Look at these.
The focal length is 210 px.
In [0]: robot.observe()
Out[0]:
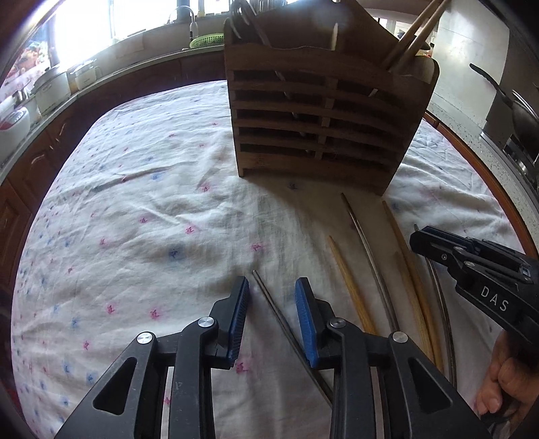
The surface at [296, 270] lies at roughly 5 inches from the camera.
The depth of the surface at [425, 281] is 5 inches.
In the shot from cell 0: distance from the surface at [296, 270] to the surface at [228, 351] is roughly 3 inches
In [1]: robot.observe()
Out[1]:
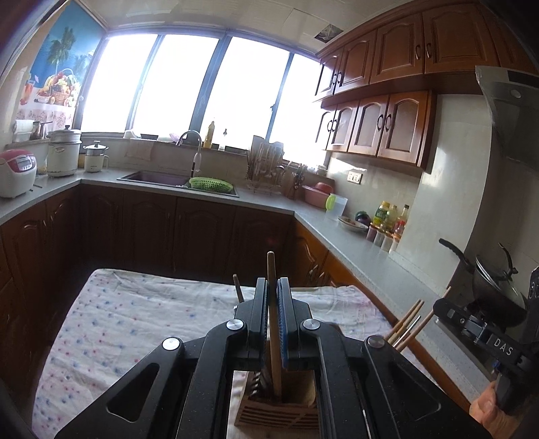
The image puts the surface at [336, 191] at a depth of 71 inches.
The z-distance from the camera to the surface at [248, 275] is 54 inches.
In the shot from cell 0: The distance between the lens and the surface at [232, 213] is 6 inches.
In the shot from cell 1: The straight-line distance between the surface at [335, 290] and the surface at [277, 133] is 63 inches.
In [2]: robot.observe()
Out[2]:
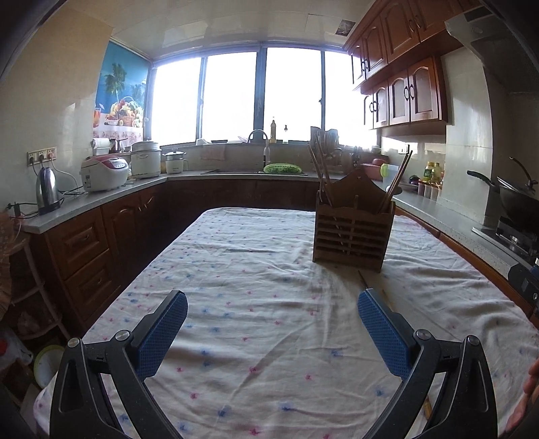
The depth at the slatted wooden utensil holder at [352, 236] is 14 inches.
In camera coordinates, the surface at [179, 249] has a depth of 17 inches.
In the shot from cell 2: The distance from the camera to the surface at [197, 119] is 75 inches.
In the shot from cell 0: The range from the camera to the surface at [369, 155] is 6 inches.
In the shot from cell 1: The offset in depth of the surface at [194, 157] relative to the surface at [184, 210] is 14 inches.
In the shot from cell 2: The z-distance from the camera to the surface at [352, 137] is 75 inches.
